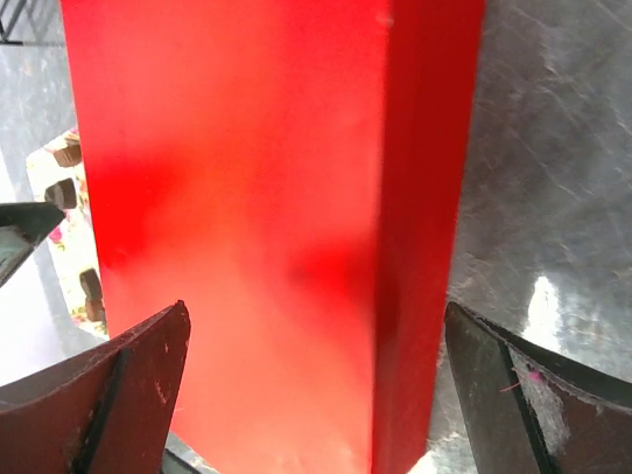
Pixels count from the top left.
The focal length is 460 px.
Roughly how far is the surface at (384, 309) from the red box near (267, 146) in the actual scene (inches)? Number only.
2.5
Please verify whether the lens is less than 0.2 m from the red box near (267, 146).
Yes.
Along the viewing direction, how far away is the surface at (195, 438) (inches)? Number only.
9.1
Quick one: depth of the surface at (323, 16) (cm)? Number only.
12.4
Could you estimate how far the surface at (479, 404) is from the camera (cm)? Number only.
11.6
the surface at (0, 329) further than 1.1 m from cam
No.
